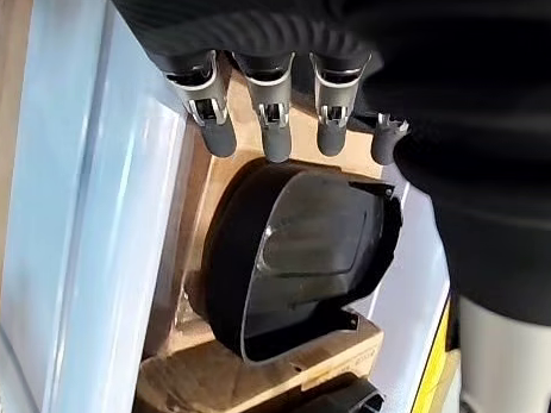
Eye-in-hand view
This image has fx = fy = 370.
### Depth reading at the spot at pixel (400,94)? (in mm)
60

### Tell me the distance between the spot at pixel (398,136) and the spot at pixel (101,254). (in mm)
119

### Work out how far the spot at pixel (267,210) is from the camera's viewpoint. (in mm)
238

### Where along the depth axis is the spot at pixel (396,211), counting from the camera? (in mm)
434

### What's the spatial distance between the spot at pixel (396,211) and the spot at pixel (299,358)? (in mm)
210

### Compare the spot at pixel (398,136) with the spot at pixel (299,358): which one is closer to the camera?
spot at pixel (398,136)

### What's the range from the camera to the spot at pixel (101,254)? (in mm)
129

